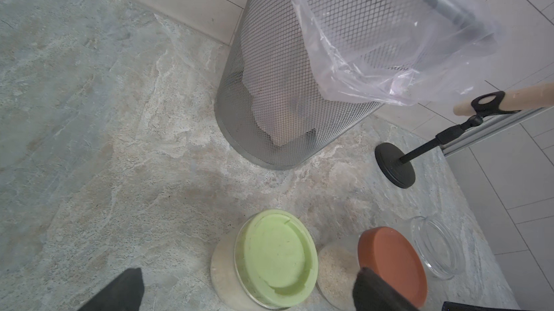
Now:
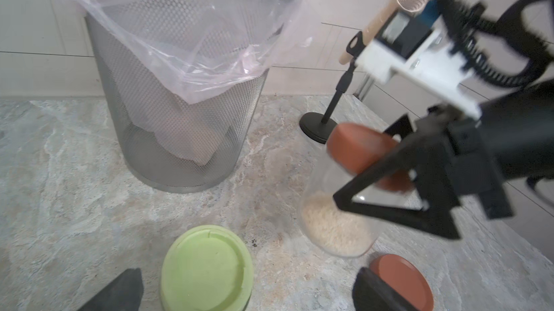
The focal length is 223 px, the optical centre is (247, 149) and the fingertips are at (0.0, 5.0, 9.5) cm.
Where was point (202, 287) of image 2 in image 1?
[269, 262]
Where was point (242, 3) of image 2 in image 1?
[441, 30]
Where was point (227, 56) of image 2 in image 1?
[384, 71]
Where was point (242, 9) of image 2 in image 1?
[437, 35]
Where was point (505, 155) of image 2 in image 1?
out of view
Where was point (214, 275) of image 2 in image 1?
[282, 260]
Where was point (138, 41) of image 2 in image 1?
[312, 20]
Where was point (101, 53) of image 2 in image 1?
[252, 7]
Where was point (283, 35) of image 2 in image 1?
[447, 73]
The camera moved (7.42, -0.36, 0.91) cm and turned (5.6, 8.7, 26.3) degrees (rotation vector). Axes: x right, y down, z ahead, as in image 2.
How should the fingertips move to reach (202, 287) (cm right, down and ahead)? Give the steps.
In image 1: (269, 262)
Lens distortion: small
Corrected for the turn = (269, 262) rotated by (-5.6, -8.7, -26.3) degrees = (291, 272)
Shift in x = 291 - 202 = 89 px
Pixels from centre = 291 - 247 = 44 px
Depth = (focal length * move right - pixels from centre * move ahead) / shift = (223 * 7.42 - 44 * 0.91) / 89 = (1654.66 - 40.04) / 89 = 1614.62 / 89 = 18.1 cm
Right of the camera: about -3.7 cm
Down from the camera: about 10.5 cm
Offset = (right, down, depth) - fingertips = (-3.7, 10.5, 18.1) - (0.0, 5.0, 9.5) = (-3.7, 5.5, 8.6) cm
Is that point where the fingertips would close? no
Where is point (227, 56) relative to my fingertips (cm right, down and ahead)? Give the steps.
In image 1: (384, 71)
Lens distortion: small
Corrected for the turn = (384, 71) rotated by (-5.6, -8.7, -26.3) degrees = (300, 58)
Shift in x = 300 - 227 = 73 px
Pixels from centre = 300 - 247 = 53 px
Depth = (focal length * move right - pixels from centre * move ahead) / shift = (223 * 7.42 - 53 * 0.91) / 73 = (1654.66 - 48.23) / 73 = 1606.43 / 73 = 22.0 cm
Right of the camera: about -2.0 cm
Down from the camera: about -8.5 cm
Offset = (right, down, depth) - fingertips = (-2.0, -8.5, 22.0) - (0.0, 5.0, 9.5) = (-2.0, -13.5, 12.5) cm
Is that point where the fingertips would close? no
